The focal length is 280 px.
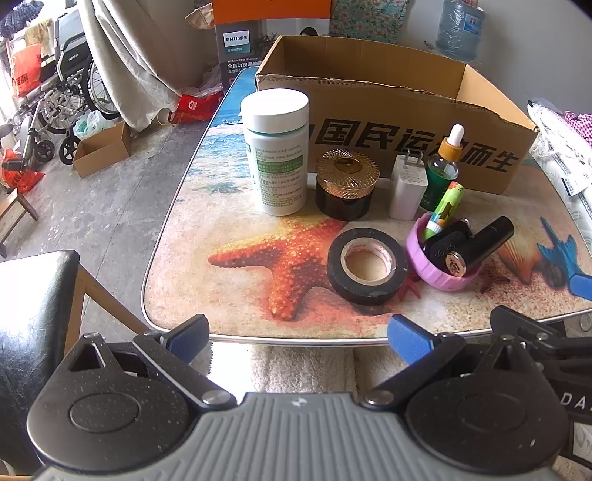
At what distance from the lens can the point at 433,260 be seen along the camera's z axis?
0.209m

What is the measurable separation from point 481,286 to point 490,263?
0.034m

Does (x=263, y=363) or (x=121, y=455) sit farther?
(x=263, y=363)

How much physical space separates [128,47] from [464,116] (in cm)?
134.1

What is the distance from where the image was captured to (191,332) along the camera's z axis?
113mm

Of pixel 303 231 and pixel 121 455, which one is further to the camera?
pixel 303 231

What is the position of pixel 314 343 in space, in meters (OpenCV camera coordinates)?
(0.012, 0.068, 0.199)

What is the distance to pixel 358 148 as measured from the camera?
0.267 m

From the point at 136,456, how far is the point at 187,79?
161.2 cm

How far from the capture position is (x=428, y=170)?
9.32 inches

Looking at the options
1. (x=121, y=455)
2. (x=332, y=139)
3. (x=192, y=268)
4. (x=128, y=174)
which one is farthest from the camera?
(x=128, y=174)

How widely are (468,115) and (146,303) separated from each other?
0.350 m

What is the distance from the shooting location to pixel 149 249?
2.703ft

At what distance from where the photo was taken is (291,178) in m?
0.229

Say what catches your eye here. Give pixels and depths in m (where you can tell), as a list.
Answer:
- green tube (446, 205): 0.220 m
- black cylinder (480, 242): 0.197 m
- white bottle (278, 151): 0.202 m
- pink lid (440, 273): 0.201 m
- small carton (103, 149): 1.017 m
- wheelchair (63, 99)

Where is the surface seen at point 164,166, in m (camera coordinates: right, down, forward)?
(-0.581, -0.375, 1.060)

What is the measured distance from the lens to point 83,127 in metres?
1.097

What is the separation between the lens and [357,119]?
0.776ft
